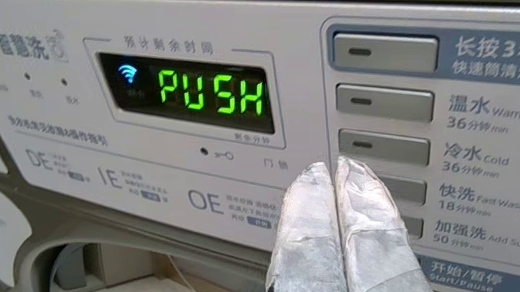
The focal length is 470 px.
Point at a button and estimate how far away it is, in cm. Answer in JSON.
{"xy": [364, 51], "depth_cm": 13.4}
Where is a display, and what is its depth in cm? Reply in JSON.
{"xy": [189, 90], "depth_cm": 17.6}
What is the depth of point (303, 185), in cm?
12.0
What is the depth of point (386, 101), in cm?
14.1
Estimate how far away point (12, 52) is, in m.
0.200
